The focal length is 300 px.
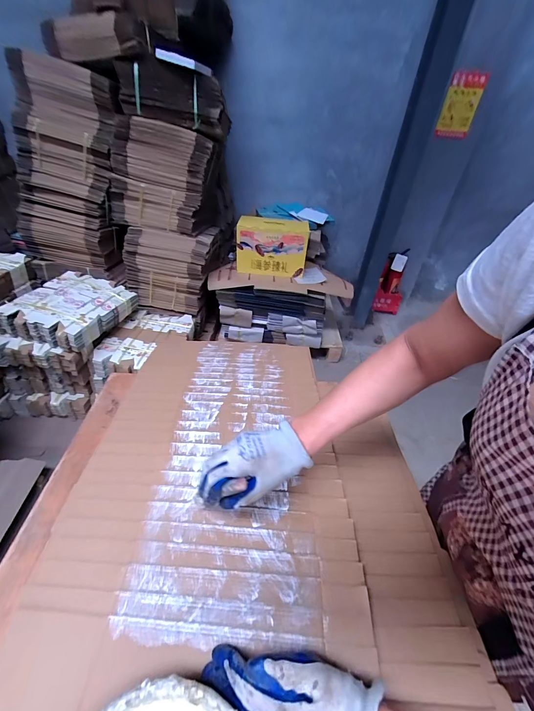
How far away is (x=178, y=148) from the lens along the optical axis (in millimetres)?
1365

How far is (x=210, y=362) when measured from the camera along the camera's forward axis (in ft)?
2.599

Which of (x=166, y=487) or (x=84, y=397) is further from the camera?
(x=84, y=397)

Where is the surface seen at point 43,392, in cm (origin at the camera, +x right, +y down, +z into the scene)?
(-112.3, 18.6, 150.0)

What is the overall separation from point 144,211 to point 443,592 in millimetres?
1790

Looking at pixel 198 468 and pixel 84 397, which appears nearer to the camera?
pixel 198 468

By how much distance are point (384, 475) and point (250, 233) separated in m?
1.458

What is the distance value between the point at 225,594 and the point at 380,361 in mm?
362

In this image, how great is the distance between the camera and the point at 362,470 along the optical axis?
0.543 metres

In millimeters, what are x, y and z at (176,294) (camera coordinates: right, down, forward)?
(-525, -355, 1737)

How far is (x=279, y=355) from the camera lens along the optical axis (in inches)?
32.81

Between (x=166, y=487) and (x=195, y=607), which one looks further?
(x=166, y=487)

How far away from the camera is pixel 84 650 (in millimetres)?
338

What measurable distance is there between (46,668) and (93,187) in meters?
1.772

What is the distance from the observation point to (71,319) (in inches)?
51.93

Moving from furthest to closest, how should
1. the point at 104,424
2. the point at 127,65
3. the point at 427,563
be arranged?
the point at 127,65, the point at 104,424, the point at 427,563

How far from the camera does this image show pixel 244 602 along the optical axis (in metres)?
0.374

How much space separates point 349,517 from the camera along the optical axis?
474 mm

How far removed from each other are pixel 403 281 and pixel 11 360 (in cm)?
276.3

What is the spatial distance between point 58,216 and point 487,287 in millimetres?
1929

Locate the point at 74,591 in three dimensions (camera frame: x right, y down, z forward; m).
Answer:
(-0.242, 0.297, 0.375)

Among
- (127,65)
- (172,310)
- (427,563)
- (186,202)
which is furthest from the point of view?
(172,310)

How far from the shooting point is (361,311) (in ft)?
8.043
